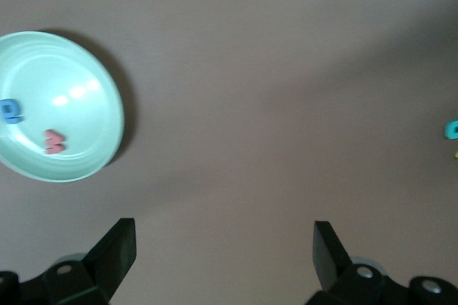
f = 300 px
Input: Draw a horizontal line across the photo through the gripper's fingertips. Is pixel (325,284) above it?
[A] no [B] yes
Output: A
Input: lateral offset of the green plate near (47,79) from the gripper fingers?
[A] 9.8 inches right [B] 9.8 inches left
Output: B
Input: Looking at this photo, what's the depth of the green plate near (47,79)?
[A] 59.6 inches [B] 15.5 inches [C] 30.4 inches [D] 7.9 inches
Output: B
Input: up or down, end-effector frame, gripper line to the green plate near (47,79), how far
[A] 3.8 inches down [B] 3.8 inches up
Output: B
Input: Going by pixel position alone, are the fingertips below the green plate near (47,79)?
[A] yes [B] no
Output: A
